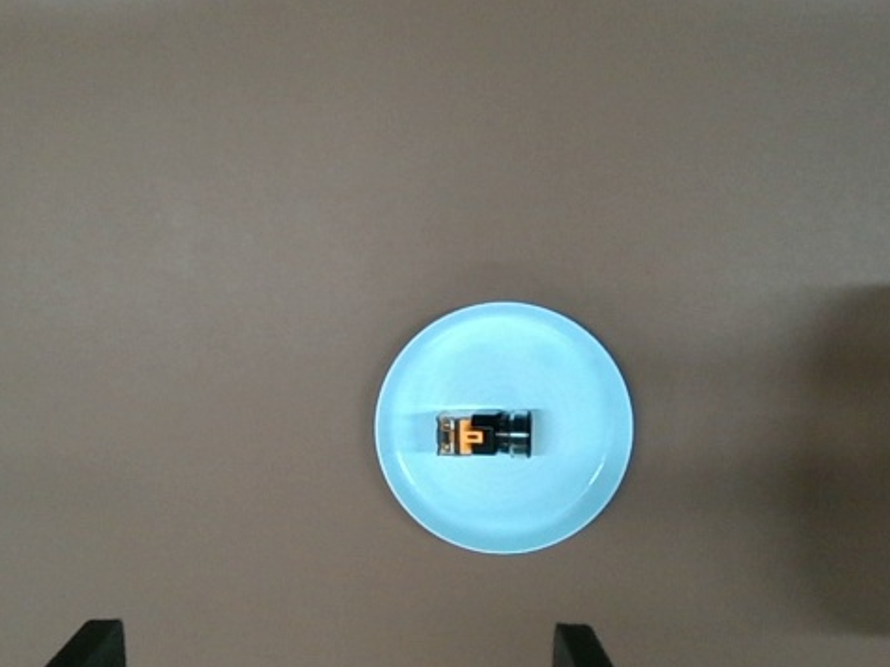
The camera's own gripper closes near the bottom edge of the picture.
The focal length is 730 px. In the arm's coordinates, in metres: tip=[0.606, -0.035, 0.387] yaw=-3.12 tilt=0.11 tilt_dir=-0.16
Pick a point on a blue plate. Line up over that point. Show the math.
Blue plate: at (488, 354)
Where the gripper would land: (427, 436)
Gap right in the image ≈ 0.046 m
Gap up in the image ≈ 0.061 m
Image right, in the arm's axes = (cos(yaw), sin(yaw)) = (cos(-3.12), sin(-3.12)) = (-1.000, -0.022)
Image up, in the arm's axes = (-sin(yaw), cos(yaw)) = (0.022, -1.000)
Move = gap right * image right + gap up * image up = 0.046 * (-1.000, -0.022) + 0.061 * (0.022, -1.000) = (-0.045, -0.062) m
New position = tip + move = (0.606, -0.035) + (-0.045, -0.062) = (0.561, -0.097) m
Length of the move = sqrt((-0.045)^2 + (-0.062)^2) = 0.077 m
Lined up already (within 0.02 m)? 0.077 >= 0.02, so no
